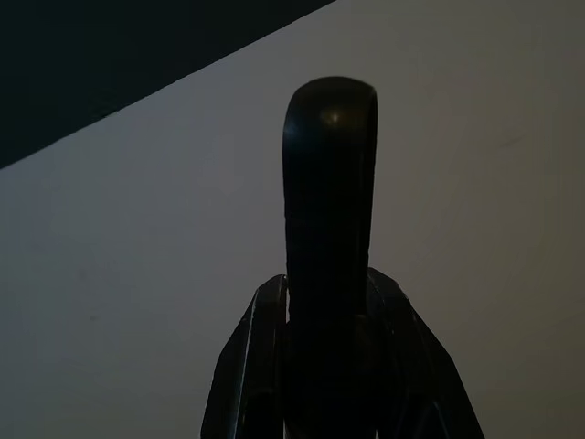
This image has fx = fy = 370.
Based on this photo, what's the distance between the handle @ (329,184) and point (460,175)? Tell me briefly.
As the crow flies, the handle @ (329,184) to point (460,175) is 35.9 centimeters.

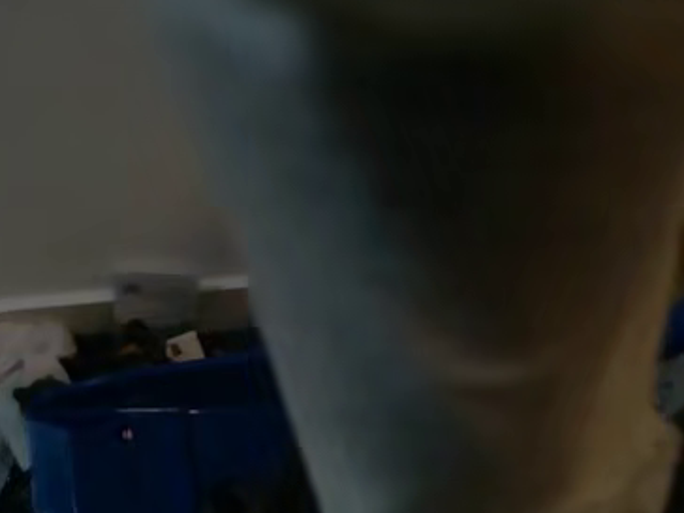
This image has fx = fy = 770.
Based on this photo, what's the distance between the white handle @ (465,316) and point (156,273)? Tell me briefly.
As the crow flies, the white handle @ (465,316) to point (156,273) is 71.8 centimeters.

